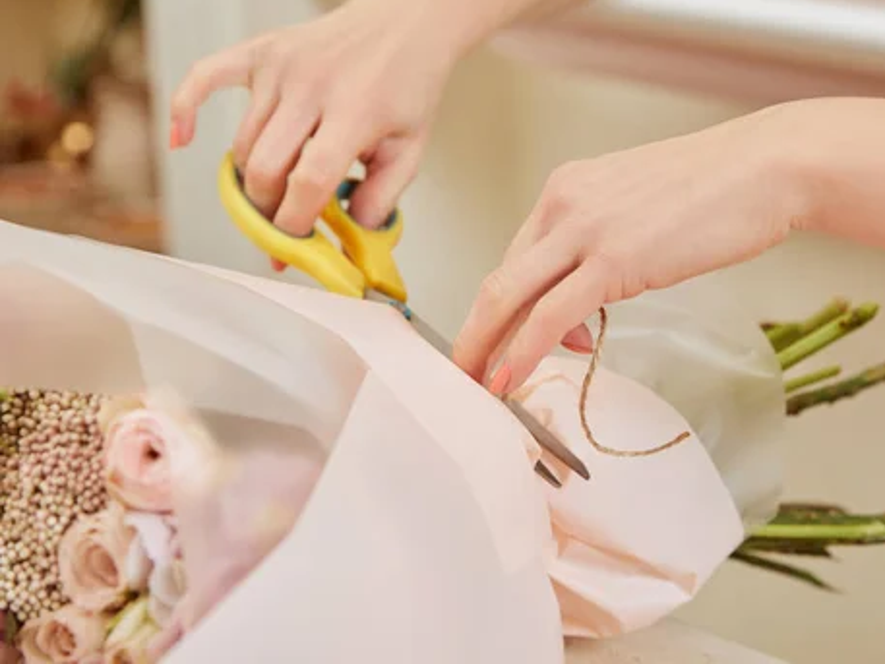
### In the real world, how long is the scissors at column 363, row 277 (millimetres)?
About 202mm, I think.

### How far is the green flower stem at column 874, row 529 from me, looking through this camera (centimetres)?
Depth: 76.7cm.

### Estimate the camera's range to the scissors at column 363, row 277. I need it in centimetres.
Approximately 79.3cm.

